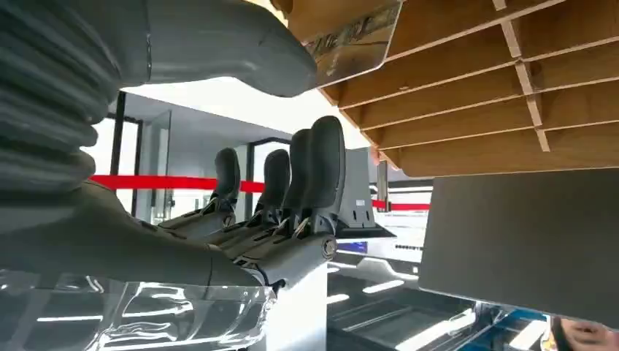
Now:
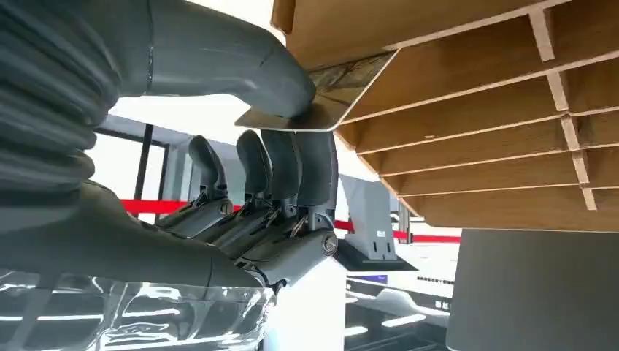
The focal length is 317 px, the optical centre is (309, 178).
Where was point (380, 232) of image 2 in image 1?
[359, 201]
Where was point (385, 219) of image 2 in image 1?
[364, 190]
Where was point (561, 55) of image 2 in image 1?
[512, 3]
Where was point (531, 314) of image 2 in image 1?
[492, 252]
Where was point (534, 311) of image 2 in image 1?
[495, 249]
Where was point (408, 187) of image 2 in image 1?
[387, 140]
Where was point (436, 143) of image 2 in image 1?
[410, 95]
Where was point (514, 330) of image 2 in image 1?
[477, 267]
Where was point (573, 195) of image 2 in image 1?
[530, 138]
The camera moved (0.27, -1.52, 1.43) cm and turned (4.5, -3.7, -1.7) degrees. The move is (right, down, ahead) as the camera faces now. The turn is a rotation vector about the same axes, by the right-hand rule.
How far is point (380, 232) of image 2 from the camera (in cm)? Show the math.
In image 1: (359, 201)
Lens distortion: small
Corrected for the turn = (359, 201) rotated by (-4.5, 3.7, 1.7) degrees = (380, 228)
Disparity in y = 228 - 232 = -4 px, too small to triangulate
Estimated depth: about 156.2 cm
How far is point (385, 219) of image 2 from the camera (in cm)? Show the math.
In image 1: (364, 190)
Lens distortion: small
Corrected for the turn = (364, 190) rotated by (-4.5, 3.7, 1.7) degrees = (385, 217)
Disparity in y = 217 - 219 = -2 px, too small to triangulate
Estimated depth: about 160.3 cm
